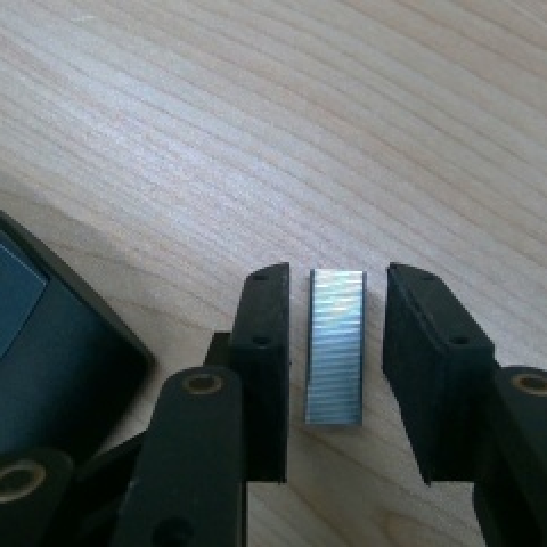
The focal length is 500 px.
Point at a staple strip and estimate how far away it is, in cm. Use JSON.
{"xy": [336, 347], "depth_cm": 11.2}
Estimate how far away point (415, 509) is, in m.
0.115
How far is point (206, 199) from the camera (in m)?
0.127
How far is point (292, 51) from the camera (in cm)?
13.4
